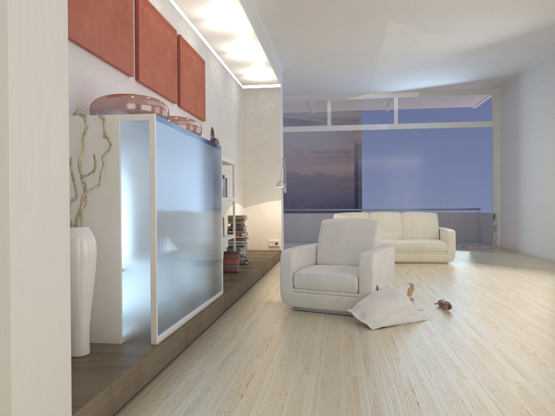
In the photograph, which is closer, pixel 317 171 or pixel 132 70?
pixel 132 70

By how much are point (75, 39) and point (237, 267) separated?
3.46m

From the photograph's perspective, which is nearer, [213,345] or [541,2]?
[213,345]

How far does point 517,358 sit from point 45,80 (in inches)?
122

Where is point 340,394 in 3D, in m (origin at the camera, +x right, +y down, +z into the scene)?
(0.33, 0.99, 2.54)

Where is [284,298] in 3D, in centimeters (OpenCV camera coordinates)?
(6, 87, 459)

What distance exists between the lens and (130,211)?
115 inches

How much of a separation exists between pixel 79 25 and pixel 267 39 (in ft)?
14.4

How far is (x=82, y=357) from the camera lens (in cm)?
266

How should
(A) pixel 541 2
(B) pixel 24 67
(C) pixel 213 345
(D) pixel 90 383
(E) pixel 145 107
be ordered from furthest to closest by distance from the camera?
(A) pixel 541 2, (C) pixel 213 345, (E) pixel 145 107, (D) pixel 90 383, (B) pixel 24 67

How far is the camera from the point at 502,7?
6.31 m

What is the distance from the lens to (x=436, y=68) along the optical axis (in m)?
9.15

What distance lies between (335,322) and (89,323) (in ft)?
6.86

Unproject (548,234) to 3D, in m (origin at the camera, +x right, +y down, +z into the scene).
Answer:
(4.68, 0.45, 8.30)

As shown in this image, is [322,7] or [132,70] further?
[322,7]

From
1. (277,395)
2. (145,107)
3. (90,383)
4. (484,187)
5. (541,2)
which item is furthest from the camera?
(484,187)

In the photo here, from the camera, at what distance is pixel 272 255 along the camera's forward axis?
8000 millimetres

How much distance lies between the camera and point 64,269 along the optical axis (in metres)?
1.88

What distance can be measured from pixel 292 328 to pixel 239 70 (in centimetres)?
525

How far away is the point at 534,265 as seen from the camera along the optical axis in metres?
7.78

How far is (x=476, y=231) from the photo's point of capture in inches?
431

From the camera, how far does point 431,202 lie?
1107cm

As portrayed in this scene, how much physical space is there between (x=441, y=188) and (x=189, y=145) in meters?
8.70
